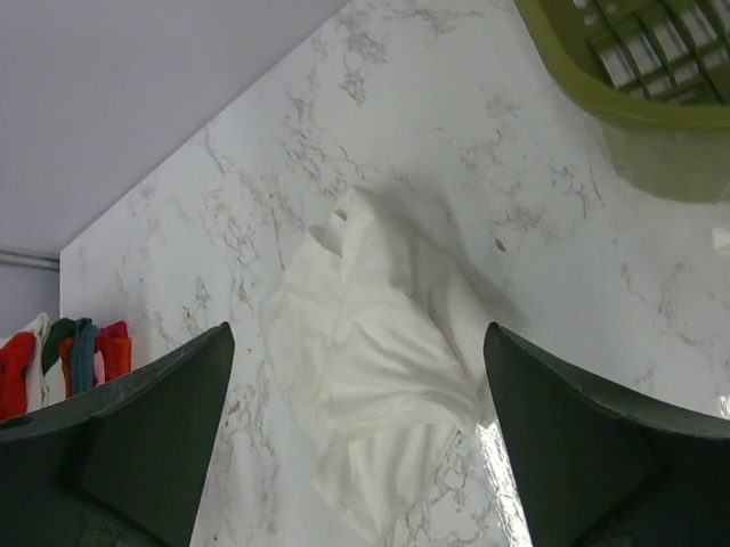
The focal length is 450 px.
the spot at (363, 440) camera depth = 36.0 centimetres.
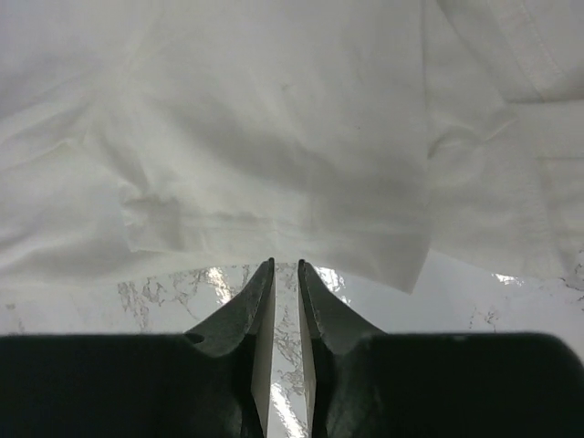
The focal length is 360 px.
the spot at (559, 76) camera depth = 14.0 centimetres.
